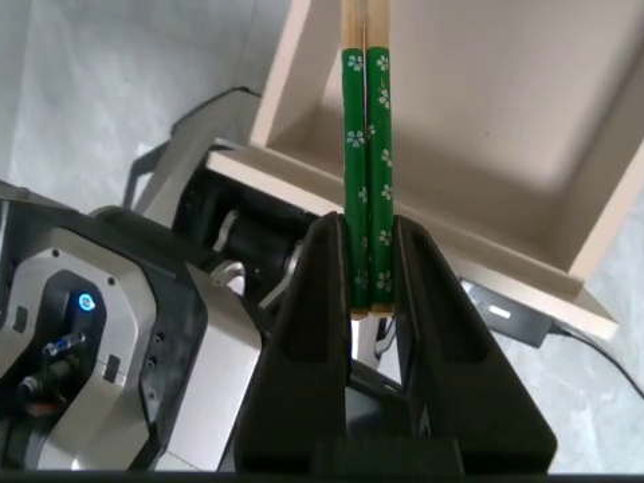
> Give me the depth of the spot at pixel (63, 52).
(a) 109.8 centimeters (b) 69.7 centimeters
a
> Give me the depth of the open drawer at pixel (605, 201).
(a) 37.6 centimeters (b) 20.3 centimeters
a
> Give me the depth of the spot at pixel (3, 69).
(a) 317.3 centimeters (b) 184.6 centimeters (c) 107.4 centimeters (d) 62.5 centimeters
c
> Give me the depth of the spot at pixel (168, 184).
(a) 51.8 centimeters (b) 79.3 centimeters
b
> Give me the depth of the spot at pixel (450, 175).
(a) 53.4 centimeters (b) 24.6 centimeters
a
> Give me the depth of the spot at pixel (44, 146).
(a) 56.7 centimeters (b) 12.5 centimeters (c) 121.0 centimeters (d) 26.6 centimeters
c
